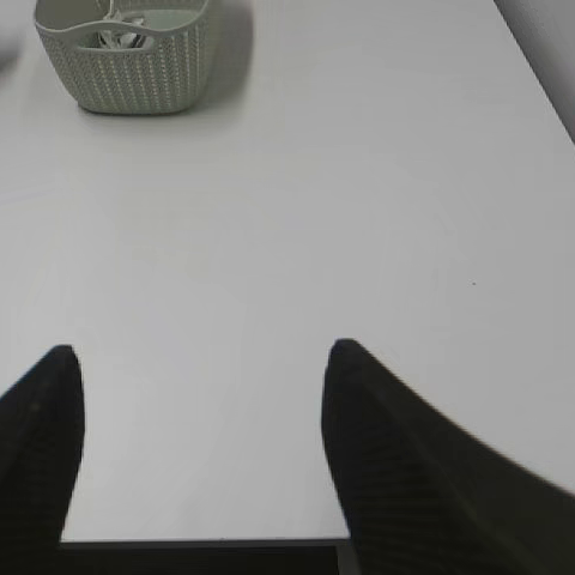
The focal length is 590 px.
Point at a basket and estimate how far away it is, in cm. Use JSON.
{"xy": [158, 77], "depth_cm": 49.0}
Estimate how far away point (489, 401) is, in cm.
34.4
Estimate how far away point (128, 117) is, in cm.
53.2
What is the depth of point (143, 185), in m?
0.477
